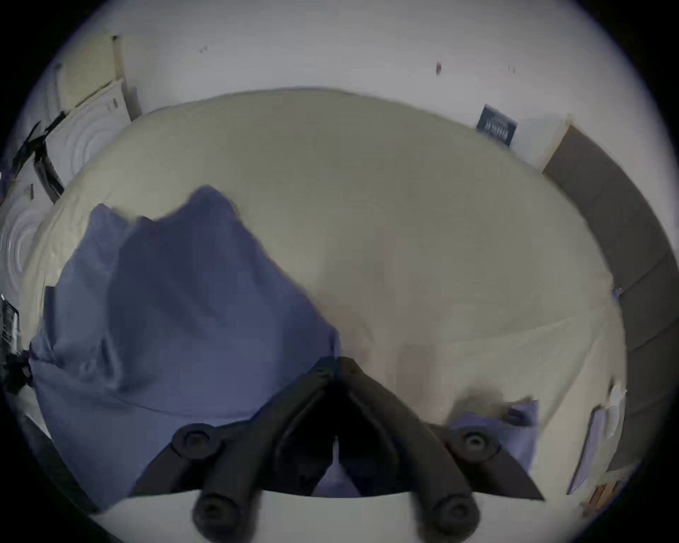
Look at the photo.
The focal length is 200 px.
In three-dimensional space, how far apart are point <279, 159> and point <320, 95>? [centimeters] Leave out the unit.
45.7
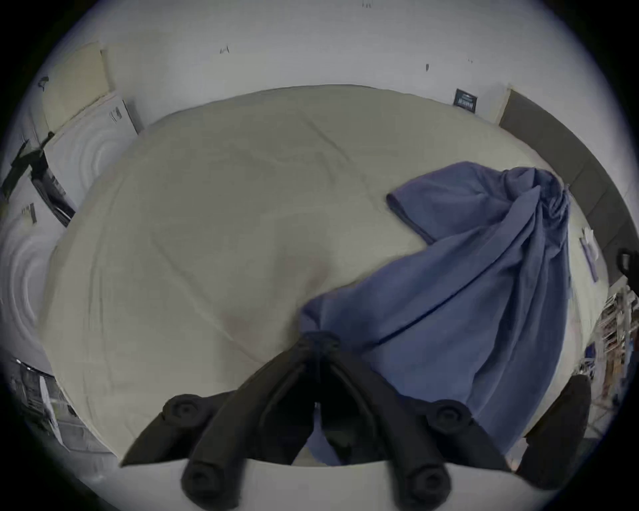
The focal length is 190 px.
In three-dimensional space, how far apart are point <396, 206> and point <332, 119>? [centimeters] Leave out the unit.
24.7
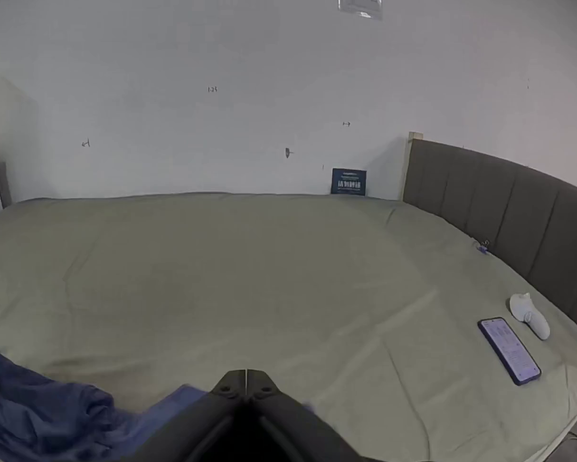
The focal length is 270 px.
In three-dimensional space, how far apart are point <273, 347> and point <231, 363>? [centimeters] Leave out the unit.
6.6
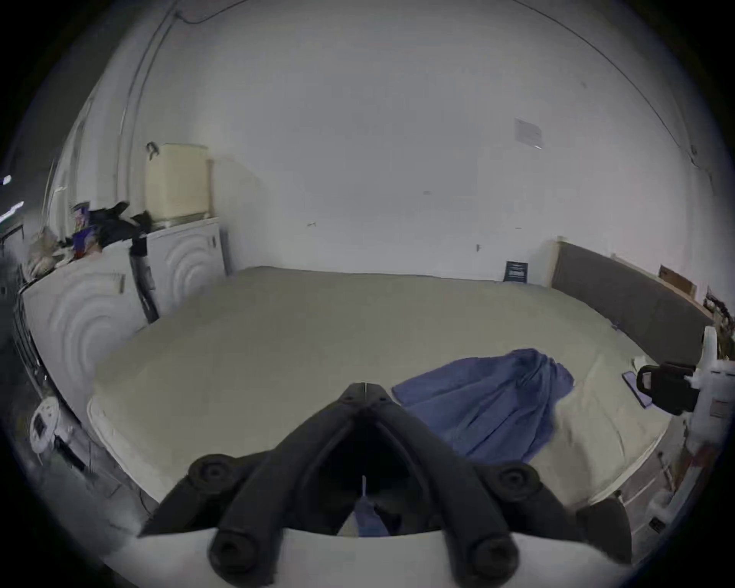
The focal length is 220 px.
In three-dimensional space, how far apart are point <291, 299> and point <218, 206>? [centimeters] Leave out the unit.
98.9
